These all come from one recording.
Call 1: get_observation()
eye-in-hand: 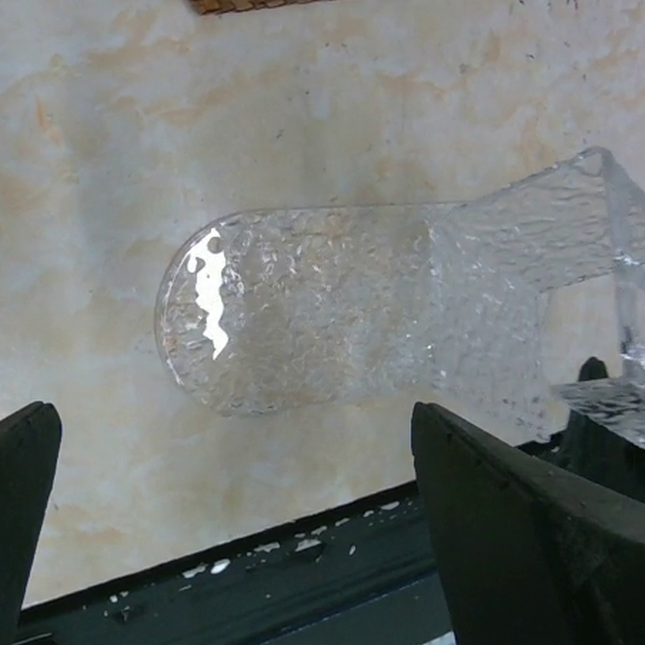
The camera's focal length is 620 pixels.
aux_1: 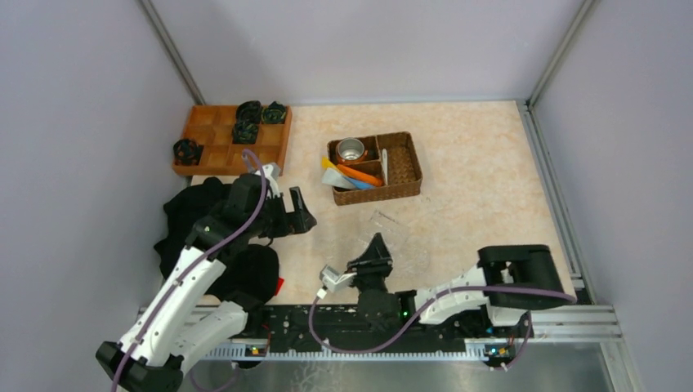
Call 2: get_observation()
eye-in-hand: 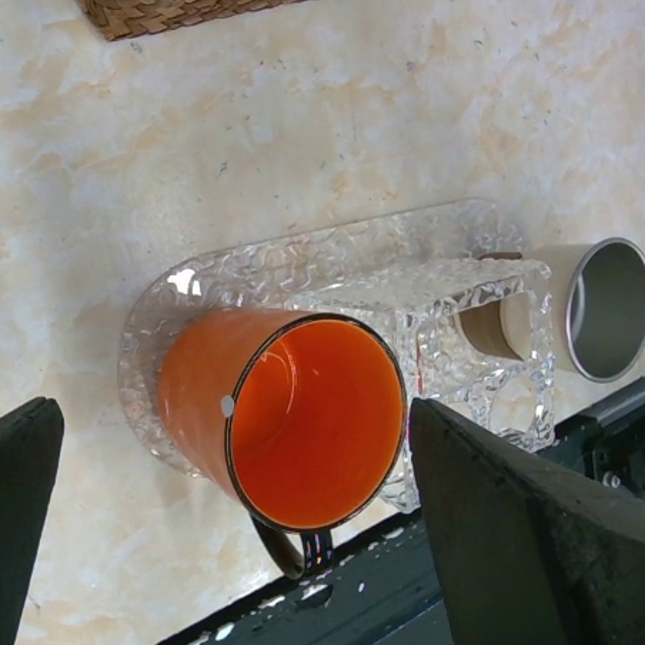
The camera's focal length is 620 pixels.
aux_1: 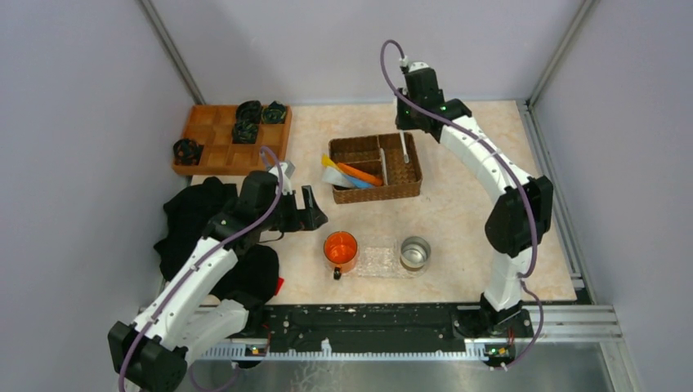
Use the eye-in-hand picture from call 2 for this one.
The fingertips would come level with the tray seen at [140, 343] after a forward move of 0.110 m.
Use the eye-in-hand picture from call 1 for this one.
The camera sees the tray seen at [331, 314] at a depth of 0.370 m.
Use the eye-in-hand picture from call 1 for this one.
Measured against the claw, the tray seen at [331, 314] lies right.
